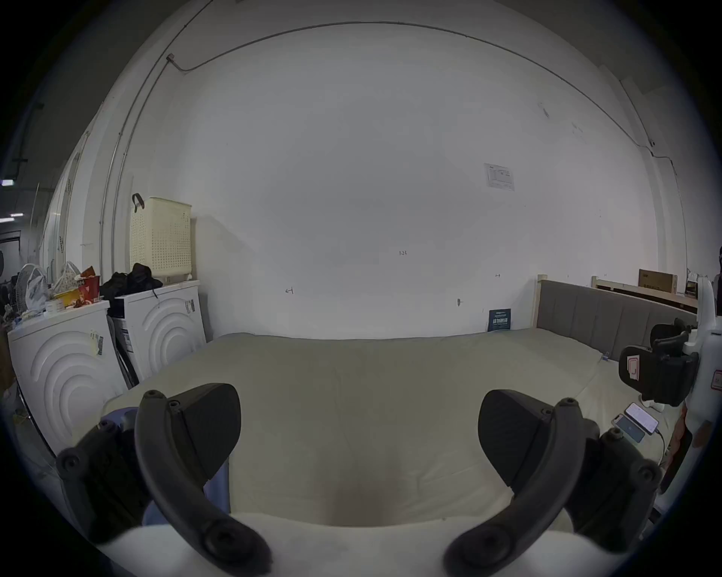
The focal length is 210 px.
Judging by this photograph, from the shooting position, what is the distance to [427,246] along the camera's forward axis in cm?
111.5

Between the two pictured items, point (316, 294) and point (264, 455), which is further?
point (316, 294)

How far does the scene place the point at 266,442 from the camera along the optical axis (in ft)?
1.294

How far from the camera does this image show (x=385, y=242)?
111.8 cm

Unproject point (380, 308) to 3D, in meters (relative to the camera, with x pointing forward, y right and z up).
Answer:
(1.161, 0.105, -0.104)

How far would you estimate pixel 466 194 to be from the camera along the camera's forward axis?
1.068 m

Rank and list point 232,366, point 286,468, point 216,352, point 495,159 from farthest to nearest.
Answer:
1. point 495,159
2. point 216,352
3. point 232,366
4. point 286,468

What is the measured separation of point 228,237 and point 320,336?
2.743ft

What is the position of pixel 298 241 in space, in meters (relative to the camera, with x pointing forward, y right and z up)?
(1.128, -0.351, 0.264)

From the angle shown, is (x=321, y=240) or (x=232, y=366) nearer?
(x=232, y=366)

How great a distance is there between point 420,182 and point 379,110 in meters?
0.550

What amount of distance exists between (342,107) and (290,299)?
1233 millimetres

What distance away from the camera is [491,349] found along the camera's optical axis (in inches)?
34.02

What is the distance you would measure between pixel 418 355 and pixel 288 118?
155.3 cm

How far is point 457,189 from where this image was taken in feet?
3.496

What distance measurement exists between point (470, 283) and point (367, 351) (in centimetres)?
70.8

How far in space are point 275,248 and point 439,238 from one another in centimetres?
91.9

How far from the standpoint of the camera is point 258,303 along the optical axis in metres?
1.179

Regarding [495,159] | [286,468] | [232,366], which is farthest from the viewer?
[495,159]

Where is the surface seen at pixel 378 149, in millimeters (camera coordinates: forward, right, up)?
(1045, 94, 796)

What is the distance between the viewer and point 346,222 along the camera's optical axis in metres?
1.108

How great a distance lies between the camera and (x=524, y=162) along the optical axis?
1009 mm
